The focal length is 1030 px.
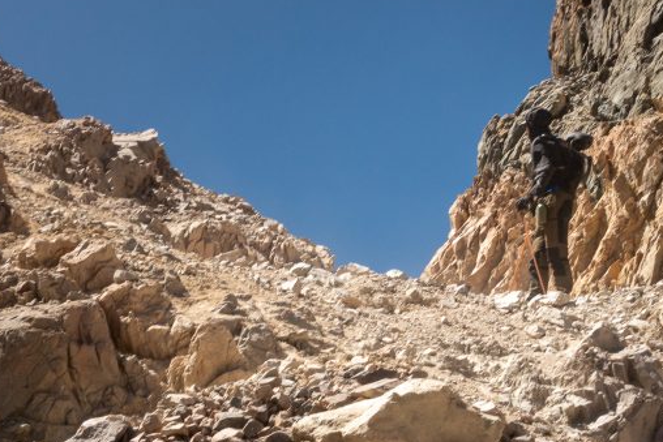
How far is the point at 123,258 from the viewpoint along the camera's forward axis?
53.6 feet

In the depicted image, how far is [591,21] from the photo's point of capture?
31199mm

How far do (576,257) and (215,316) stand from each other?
1278cm

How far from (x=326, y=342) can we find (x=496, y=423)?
7.26 m

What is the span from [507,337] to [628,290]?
4551 mm

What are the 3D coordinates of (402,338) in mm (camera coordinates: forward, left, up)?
(16498, -1138, -1888)

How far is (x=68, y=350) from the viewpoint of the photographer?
13581 mm

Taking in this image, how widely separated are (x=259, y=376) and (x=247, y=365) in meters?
3.96

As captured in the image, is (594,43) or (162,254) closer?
(162,254)

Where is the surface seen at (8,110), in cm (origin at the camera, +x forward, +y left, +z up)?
(2739, 856, 293)

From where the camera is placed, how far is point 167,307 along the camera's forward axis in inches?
587

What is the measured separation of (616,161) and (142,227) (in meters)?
11.2

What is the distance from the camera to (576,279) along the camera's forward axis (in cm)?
2463

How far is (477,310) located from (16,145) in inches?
454

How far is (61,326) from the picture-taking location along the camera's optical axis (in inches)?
539

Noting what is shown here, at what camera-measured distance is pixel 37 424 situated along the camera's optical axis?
12.8m

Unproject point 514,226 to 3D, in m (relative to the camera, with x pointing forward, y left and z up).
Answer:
(29.17, -5.16, -0.16)

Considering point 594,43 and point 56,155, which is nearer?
point 56,155

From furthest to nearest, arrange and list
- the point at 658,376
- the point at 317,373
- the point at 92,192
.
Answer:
the point at 92,192
the point at 658,376
the point at 317,373

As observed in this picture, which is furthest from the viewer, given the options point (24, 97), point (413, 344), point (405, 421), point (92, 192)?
point (24, 97)

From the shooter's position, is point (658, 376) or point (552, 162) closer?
point (658, 376)

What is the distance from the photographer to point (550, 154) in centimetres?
2680

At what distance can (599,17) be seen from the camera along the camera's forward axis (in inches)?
1206
